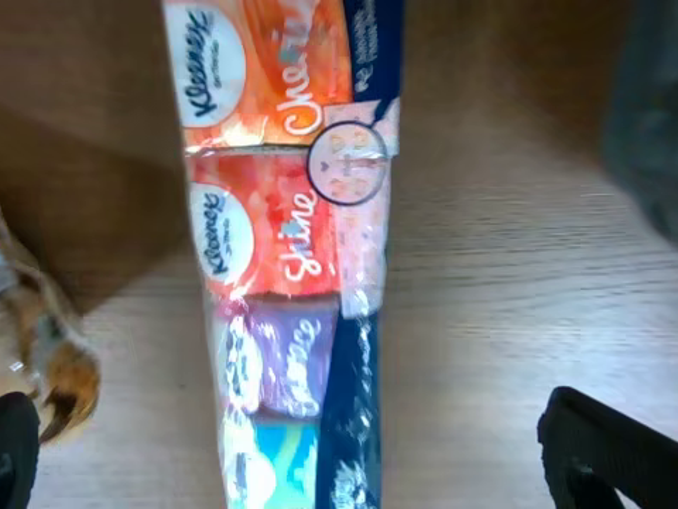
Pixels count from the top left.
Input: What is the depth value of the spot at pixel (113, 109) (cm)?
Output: Maybe 19.5 cm.
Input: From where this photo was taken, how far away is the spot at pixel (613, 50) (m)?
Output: It's about 0.200 m away.
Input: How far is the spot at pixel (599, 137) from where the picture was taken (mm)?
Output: 214 mm.
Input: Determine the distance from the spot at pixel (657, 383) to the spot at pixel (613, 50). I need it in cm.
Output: ~18.4 cm
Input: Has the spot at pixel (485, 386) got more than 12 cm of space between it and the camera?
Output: Yes.
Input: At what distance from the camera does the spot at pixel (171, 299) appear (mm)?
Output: Looks like 229 mm.
